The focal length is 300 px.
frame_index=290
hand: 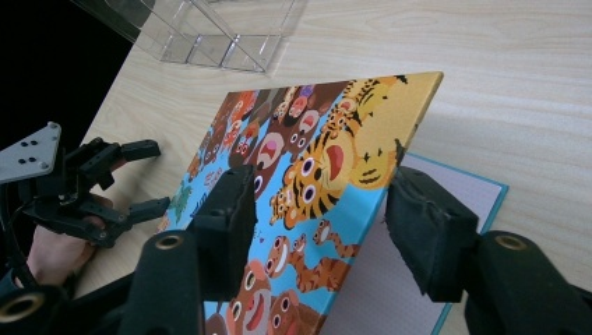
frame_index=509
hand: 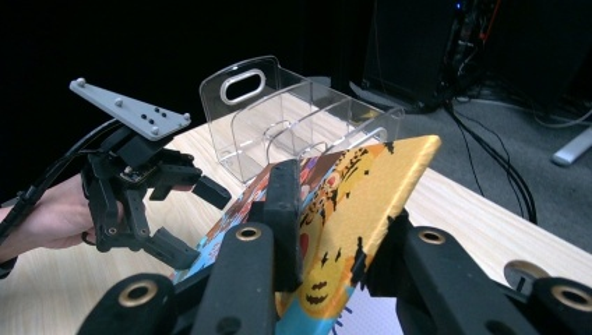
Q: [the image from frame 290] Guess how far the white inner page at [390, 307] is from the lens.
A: 19.1 centimetres
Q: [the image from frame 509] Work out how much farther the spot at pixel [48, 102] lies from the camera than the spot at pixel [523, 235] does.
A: 49.8 centimetres
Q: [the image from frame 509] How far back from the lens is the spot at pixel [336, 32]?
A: 154.5 centimetres
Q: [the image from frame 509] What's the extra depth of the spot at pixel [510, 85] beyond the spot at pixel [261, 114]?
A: 125.2 centimetres
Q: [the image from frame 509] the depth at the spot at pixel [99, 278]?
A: 36.0 centimetres
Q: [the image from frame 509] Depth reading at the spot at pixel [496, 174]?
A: 138.3 centimetres
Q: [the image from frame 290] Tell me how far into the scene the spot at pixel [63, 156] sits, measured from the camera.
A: 29.4 centimetres
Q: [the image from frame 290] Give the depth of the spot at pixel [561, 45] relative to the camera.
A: 18.5 centimetres
